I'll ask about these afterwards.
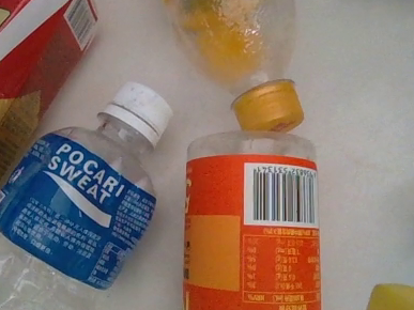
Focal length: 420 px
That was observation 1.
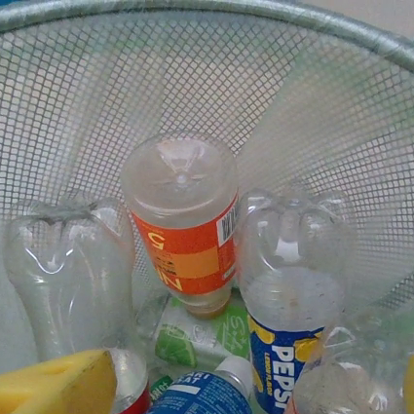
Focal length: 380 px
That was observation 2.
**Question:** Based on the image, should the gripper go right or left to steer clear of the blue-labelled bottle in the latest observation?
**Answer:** Left

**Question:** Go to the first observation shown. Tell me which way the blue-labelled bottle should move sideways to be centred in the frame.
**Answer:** Right

